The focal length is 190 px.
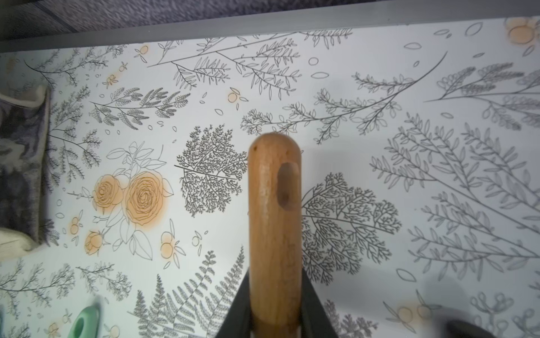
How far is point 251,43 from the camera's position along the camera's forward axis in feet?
0.483

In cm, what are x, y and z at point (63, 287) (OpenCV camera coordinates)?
(-17.5, 9.0, 15.7)

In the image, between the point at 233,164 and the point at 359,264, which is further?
the point at 233,164

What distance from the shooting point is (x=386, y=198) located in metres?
0.107

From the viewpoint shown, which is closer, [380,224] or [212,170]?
[380,224]

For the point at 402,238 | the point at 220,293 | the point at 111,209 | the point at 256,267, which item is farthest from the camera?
the point at 111,209

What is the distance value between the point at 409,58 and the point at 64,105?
1.008ft

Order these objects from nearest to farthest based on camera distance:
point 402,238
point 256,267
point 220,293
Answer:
point 256,267, point 402,238, point 220,293

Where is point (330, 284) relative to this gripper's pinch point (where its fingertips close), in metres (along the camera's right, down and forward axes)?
(0.032, 0.009, 0.012)

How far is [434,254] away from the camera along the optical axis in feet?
0.319

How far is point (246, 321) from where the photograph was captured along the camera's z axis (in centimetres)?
6.5

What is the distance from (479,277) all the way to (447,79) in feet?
0.325

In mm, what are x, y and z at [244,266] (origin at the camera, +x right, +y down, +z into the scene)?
(-18, 58, 121)

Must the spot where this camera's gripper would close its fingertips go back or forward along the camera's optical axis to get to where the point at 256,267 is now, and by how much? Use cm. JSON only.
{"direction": "back", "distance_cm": 3.1}

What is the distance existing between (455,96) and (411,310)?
11.0 cm

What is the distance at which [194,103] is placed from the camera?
15.2 cm

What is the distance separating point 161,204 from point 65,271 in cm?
10.5

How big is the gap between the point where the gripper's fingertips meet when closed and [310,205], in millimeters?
44

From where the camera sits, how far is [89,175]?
0.169m

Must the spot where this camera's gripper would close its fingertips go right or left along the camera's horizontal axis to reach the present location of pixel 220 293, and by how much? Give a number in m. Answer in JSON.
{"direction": "left", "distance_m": 0.034}

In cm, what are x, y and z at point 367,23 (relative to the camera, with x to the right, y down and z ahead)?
(6.3, -9.1, 12.6)

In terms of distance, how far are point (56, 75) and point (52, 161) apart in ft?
0.302

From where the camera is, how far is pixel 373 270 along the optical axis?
103mm

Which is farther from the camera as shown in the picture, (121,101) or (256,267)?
(121,101)

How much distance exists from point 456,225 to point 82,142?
290mm

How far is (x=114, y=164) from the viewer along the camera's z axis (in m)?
0.164

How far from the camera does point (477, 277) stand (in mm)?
92
